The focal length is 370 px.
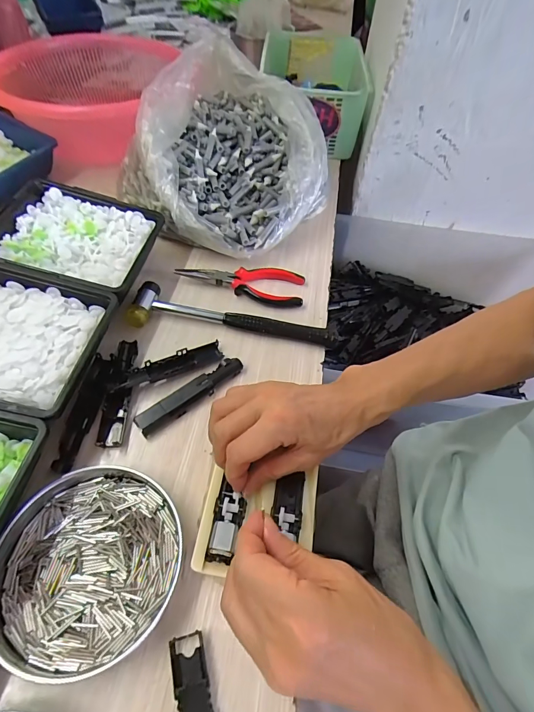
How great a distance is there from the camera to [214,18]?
1090 mm

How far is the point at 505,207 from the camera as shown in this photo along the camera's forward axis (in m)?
0.621

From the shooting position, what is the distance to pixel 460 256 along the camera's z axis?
70.0 cm

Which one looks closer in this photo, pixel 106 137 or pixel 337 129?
pixel 106 137

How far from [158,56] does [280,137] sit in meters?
0.350

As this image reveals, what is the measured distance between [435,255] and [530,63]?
0.297 m

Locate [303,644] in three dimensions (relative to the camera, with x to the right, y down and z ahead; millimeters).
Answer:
(18, 142, 180)

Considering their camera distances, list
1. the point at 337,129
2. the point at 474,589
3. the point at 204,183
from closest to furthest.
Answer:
the point at 474,589, the point at 204,183, the point at 337,129

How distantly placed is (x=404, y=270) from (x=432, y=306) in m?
0.092

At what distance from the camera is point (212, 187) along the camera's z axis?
1.625ft

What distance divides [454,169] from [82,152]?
0.587 m

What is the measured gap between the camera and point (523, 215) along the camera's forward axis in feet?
2.045

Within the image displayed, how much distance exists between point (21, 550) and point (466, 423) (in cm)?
44.7

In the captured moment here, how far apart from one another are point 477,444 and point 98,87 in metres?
0.921

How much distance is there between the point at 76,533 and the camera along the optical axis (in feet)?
0.956

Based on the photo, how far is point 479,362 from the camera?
1.031 feet

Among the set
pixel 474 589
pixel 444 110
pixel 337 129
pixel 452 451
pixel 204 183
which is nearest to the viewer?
pixel 474 589

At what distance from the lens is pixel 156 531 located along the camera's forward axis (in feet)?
0.969

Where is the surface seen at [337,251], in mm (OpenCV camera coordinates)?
(139, -205, 716)

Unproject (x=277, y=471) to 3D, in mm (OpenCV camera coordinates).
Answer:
(9, 92, 292)

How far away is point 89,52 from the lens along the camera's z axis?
0.698 meters

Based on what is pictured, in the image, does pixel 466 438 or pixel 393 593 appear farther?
pixel 466 438

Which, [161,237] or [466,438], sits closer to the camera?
[466,438]
